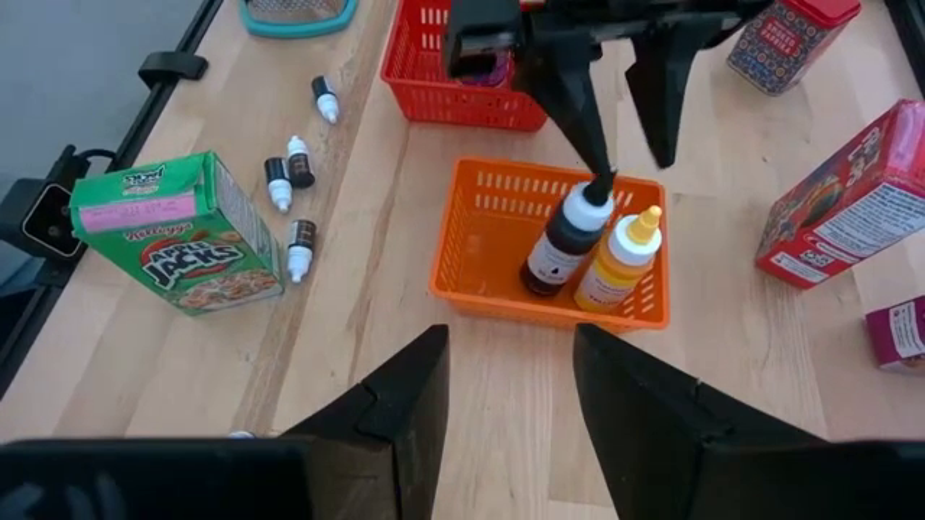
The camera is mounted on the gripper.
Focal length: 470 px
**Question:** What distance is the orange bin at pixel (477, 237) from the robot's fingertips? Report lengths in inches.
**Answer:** approx. 10.6 in

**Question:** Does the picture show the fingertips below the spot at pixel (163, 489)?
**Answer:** no

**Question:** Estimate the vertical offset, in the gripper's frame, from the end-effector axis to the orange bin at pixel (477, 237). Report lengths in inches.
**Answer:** down 2.2 in

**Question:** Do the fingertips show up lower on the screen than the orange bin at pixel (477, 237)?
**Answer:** yes

